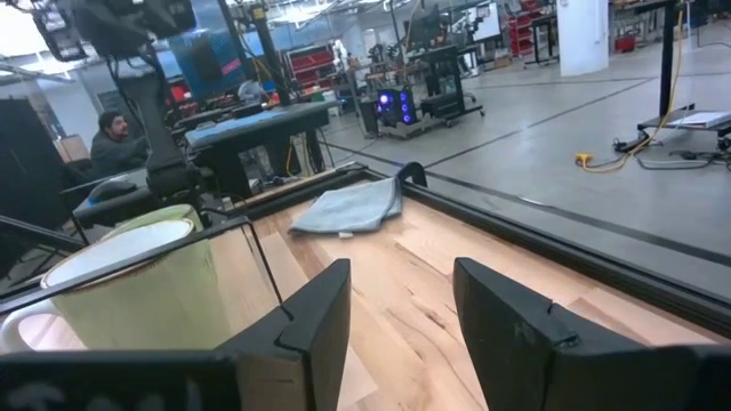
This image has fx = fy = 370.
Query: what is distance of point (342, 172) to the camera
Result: The estimated depth of point (342, 172) from the camera is 853 mm.
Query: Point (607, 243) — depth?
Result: Point (607, 243) has a depth from the camera of 1781 mm.
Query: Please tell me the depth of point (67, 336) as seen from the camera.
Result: The distance from the camera to point (67, 336) is 503 mm.
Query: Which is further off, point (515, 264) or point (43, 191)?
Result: Checking point (515, 264) against point (43, 191), the farther from the camera turns out to be point (43, 191).
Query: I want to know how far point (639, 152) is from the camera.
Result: Seen from the camera, point (639, 152) lies at a depth of 2664 mm.
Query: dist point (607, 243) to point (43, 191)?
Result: Taking depth into account, point (607, 243) and point (43, 191) are 4403 mm apart.
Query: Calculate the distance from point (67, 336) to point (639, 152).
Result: As the crow flies, point (67, 336) to point (639, 152) is 3271 mm.
